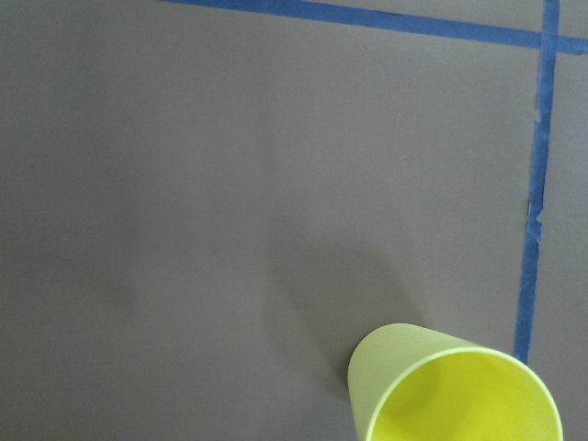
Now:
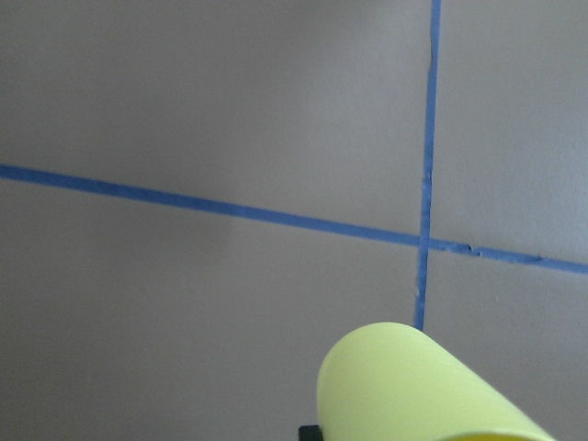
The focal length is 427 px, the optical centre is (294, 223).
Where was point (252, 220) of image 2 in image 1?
out of view
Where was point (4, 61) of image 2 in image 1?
out of view
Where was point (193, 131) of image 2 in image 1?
out of view
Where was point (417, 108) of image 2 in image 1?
out of view
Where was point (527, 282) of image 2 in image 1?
out of view
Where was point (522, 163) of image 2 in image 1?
out of view
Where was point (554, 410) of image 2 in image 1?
out of view
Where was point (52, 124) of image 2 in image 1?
out of view
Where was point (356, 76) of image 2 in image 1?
out of view
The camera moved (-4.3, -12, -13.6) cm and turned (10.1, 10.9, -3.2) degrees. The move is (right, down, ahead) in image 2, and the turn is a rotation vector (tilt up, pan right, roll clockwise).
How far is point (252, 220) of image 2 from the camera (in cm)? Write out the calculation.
In image 1: out of view, so can't triangulate
Estimated depth ≈ 36.4 cm
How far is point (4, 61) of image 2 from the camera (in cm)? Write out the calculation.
In image 1: out of view, so can't triangulate
Estimated depth ≈ 32.5 cm
